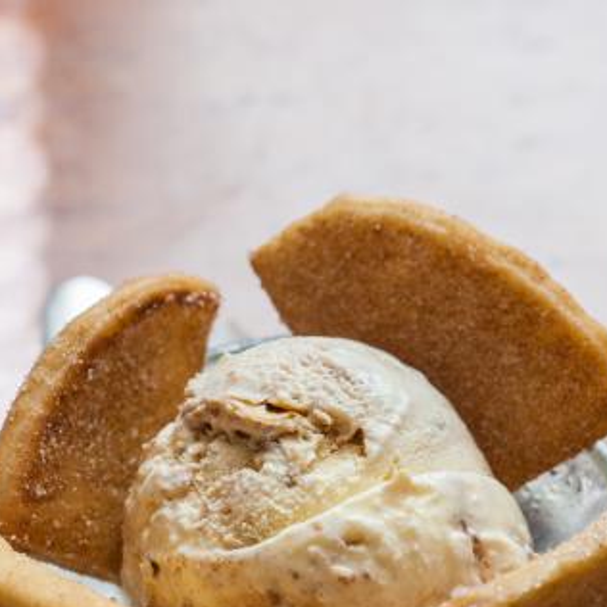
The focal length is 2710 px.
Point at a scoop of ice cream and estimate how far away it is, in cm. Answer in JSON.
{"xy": [312, 511], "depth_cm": 45.1}
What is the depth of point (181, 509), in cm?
45.4
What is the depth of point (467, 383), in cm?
48.6
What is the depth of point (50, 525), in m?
0.46
